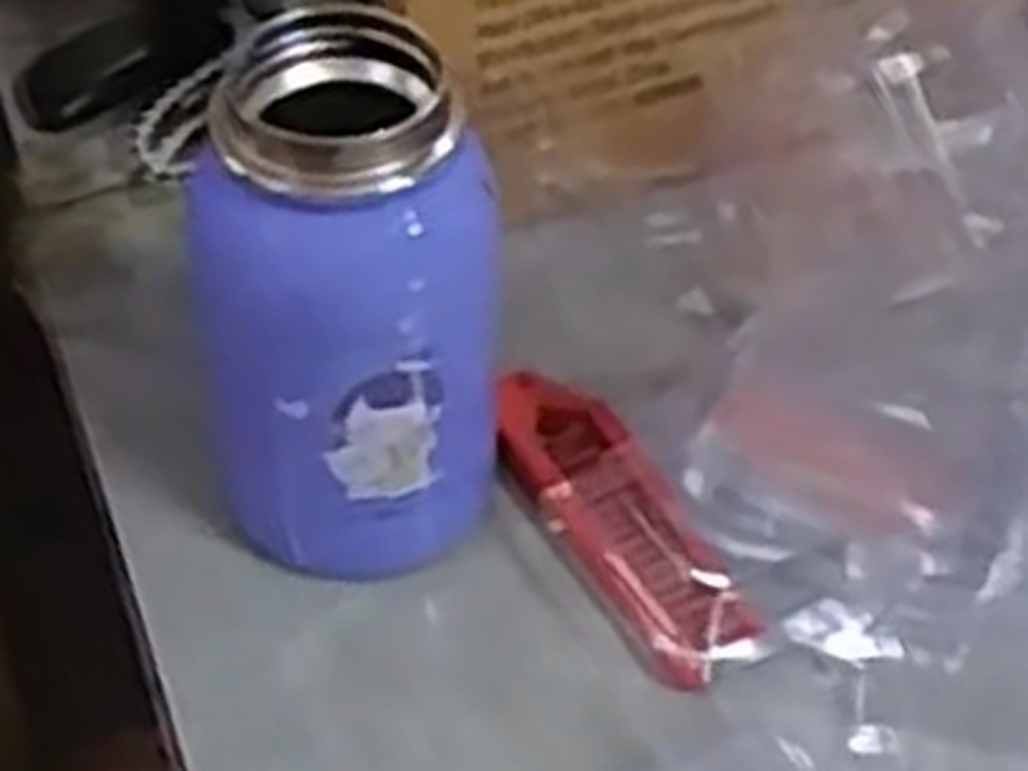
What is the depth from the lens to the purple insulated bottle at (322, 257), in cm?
49.5
